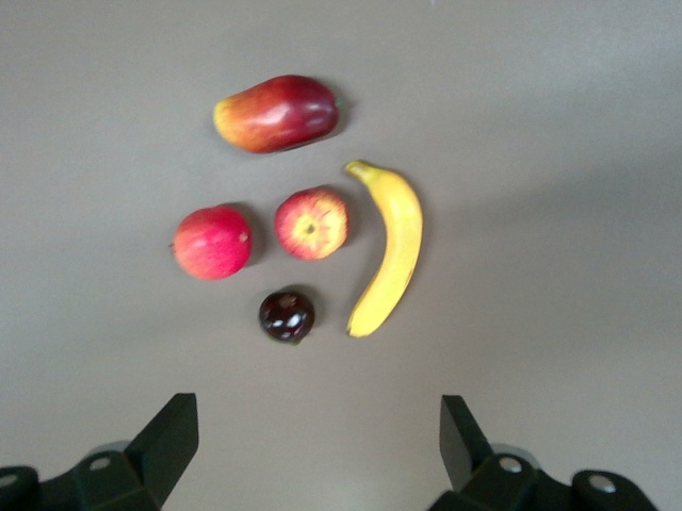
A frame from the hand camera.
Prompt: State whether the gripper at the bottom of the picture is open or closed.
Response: Open

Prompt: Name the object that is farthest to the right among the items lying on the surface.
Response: It is a yellow banana.

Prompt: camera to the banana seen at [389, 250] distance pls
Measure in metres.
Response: About 0.421 metres.

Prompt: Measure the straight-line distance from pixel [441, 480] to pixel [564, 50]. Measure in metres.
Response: About 0.514 metres.

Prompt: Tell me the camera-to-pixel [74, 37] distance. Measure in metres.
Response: About 0.428 metres.

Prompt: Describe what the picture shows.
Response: Several pieces of fruit, including a banana and a red and yellow apple, lie on a plain grey surface in front of two black gripper fingers.

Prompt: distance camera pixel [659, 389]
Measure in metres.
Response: About 0.466 metres.

